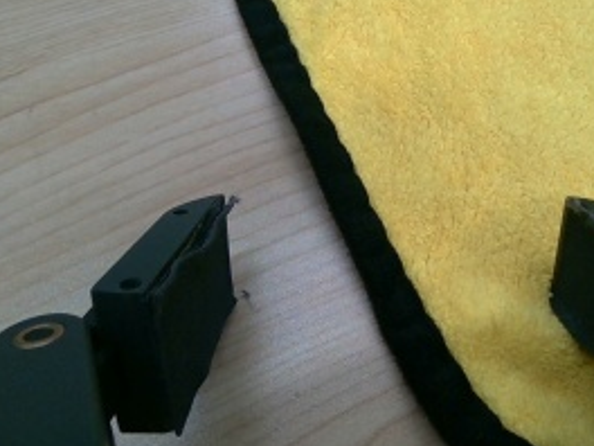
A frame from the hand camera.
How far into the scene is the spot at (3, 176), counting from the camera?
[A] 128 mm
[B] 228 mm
[A] 128 mm
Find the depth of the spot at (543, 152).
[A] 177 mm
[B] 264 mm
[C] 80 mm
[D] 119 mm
[D] 119 mm
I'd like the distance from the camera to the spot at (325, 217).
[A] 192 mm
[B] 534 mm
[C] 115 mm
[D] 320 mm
[C] 115 mm
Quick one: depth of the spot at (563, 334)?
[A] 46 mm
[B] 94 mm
[B] 94 mm
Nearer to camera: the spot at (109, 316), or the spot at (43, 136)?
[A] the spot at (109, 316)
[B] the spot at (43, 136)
[A] the spot at (109, 316)
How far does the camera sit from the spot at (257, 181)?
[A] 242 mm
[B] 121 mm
[B] 121 mm
